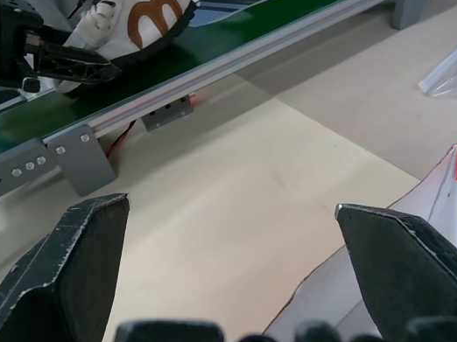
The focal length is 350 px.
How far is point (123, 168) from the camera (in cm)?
35.8
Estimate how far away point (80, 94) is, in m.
0.339
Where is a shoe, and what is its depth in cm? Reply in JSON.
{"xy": [136, 18], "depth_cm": 31.8}
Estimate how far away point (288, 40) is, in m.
0.376
